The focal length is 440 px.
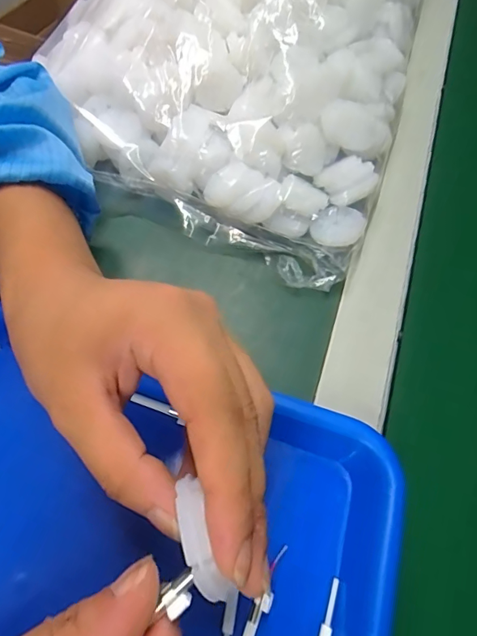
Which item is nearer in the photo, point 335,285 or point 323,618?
point 323,618

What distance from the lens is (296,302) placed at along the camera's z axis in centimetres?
31.0

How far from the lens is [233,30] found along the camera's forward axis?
0.342 m

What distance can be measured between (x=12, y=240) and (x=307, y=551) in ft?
0.727

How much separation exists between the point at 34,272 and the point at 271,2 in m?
0.285

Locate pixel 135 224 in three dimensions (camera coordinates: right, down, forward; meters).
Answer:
(-0.081, -0.074, 0.332)

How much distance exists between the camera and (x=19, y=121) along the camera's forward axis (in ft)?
0.791

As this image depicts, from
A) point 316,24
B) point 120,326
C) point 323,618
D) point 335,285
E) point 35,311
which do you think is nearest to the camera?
point 120,326

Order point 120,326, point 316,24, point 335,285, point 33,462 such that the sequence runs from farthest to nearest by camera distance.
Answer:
1. point 316,24
2. point 335,285
3. point 33,462
4. point 120,326

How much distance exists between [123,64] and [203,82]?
0.065m

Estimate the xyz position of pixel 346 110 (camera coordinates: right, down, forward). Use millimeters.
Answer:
(85, -162, 331)

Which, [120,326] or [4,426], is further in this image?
[4,426]

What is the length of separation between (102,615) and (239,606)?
10.5 cm

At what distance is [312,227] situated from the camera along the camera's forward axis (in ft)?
1.040

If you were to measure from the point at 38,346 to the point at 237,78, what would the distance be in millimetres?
258

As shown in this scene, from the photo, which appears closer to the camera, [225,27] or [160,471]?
[160,471]

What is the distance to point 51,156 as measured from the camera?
24.7 centimetres

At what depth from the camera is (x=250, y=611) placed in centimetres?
22.6

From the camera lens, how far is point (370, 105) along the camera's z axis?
334 mm

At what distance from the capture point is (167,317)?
0.530 ft

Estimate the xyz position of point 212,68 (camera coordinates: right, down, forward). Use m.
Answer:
(-0.020, -0.196, 0.321)

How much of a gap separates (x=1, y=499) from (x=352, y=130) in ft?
1.123

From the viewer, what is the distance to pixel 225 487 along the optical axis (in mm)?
143
